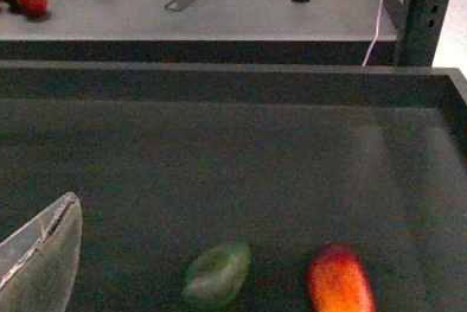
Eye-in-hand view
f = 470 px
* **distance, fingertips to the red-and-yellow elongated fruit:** 0.44 meters
